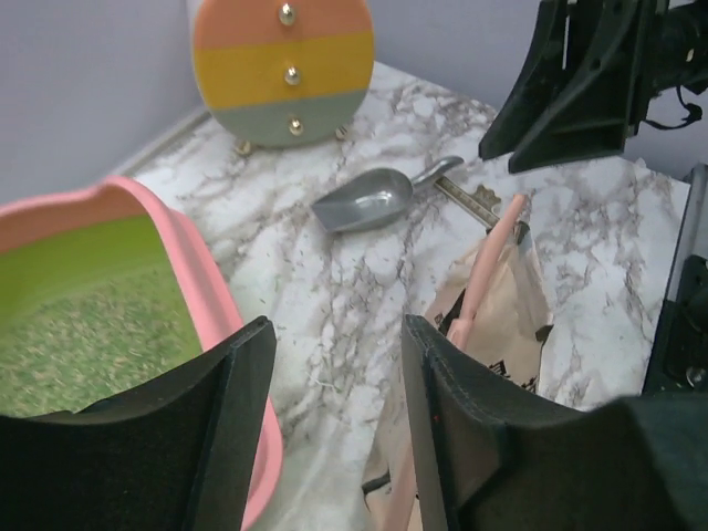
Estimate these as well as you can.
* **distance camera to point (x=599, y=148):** 0.31 m
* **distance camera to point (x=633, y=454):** 0.03 m
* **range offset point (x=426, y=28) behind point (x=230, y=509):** 0.66 m
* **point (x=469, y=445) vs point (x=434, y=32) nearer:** point (x=469, y=445)
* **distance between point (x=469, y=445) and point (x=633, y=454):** 0.03 m
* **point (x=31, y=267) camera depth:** 0.47 m
